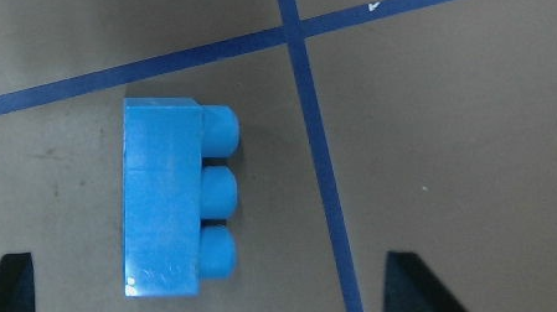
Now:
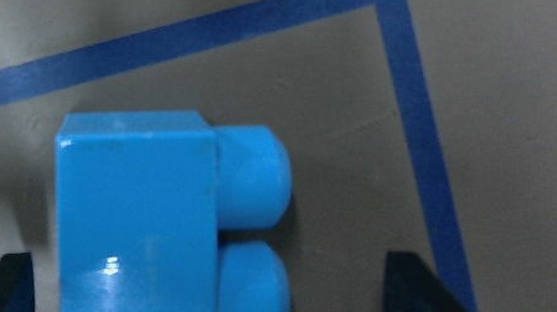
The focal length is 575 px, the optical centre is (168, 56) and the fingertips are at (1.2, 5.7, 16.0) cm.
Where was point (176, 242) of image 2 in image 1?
[181, 161]
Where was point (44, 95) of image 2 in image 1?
[112, 87]
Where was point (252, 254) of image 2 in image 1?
[219, 171]
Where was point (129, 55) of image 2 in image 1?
[158, 67]
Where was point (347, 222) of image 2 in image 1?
[271, 159]
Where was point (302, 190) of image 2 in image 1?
[247, 141]
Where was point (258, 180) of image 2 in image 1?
[222, 132]
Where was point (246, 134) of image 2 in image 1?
[217, 109]
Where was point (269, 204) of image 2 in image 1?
[228, 144]
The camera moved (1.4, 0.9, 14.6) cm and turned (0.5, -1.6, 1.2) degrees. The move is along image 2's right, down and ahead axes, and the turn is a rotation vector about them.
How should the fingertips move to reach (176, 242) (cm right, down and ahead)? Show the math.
Same point in image 1: (181, 161)
Lens distortion: small
With the camera's turn undone = (181, 161) rotated by (-0.5, 1.6, -1.2) degrees = (199, 166)
Disparity in y = 166 − 242 = -76 px
Pixels from centre = 166 − 56 = 110 px
Depth = (focal length × move down − pixels from centre × move ahead) ÷ disparity = (575 × 0.9 − 110 × 14.6) ÷ (-76) = (517.5 − 1606) ÷ (-76) = -1088.5 ÷ (-76) = 14.3 cm
Right of the camera = (x − centre x) × depth ÷ focal length = (176 − 168) × 14.3 ÷ 575 = 0.2 cm
Down from the camera = (y − centre y) × depth ÷ focal length = (242 − 56) × 14.3 ÷ 575 = 4.6 cm
Offset = (right, down, depth) − fingertips = (0.2, 4.6, 14.3) − (1.2, 5.7, 16.0) = (-1.0, -1.1, -1.7) cm
Between the fingers? maybe
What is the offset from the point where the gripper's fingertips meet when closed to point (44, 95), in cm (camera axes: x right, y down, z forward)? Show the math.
Same point in image 1: (112, 87)
Lens distortion: small
With the camera's turn undone = (112, 87) rotated by (-0.5, 1.6, -1.2) degrees = (129, 93)
Disparity in x = 129 − 44 = 85 px
Pixels from centre = 129 − 168 = -39 px
Depth = (focal length × move right − pixels from centre × move ahead) ÷ disparity = (575 × 1.4 − (-39) × 14.6) ÷ 85 = (805 − (-569.4)) ÷ 85 = 1374.4 ÷ 85 = 16.2 cm
Right of the camera = (x − centre x) × depth ÷ focal length = (44 − 168) × 16.2 ÷ 575 = -3.5 cm
Down from the camera = (y − centre y) × depth ÷ focal length = (95 − 56) × 16.2 ÷ 575 = 1.1 cm
Offset = (right, down, depth) − fingertips = (-3.5, 1.1, 16.2) − (1.2, 5.7, 16.0) = (-4.7, -4.6, 0.2) cm
Between the fingers? no
